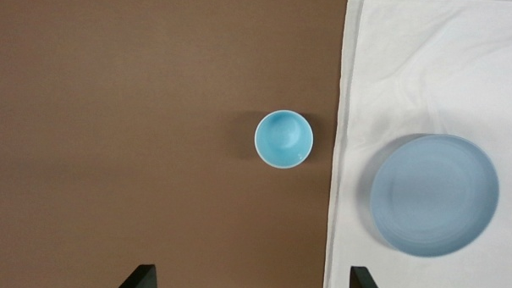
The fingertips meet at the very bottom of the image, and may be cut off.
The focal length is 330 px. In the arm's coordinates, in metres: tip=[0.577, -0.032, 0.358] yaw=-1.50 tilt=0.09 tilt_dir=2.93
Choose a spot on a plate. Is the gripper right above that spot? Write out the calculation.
Plate: at (435, 189)
Going straight down, the gripper lands at: (272, 161)
Offset right in the image: about 0.256 m
Offset up in the image: about -0.049 m
Image right, in the arm's axes = (cos(yaw), sin(yaw)) = (cos(-1.50), sin(-1.50)) = (0.071, -0.997)
Image up, in the arm's axes = (-sin(yaw), cos(yaw)) = (0.997, 0.071)
Move = offset right * image right + offset up * image up = 0.256 * (0.071, -0.997) + (-0.049) * (0.997, 0.071) = (-0.031, -0.259) m
New position = tip + move = (0.577, -0.032) + (-0.031, -0.259) = (0.546, -0.291) m
Length of the move = sqrt((-0.031)^2 + (-0.259)^2) = 0.261 m
Lined up (within 0.02 m)? 0.261 >= 0.02, so no
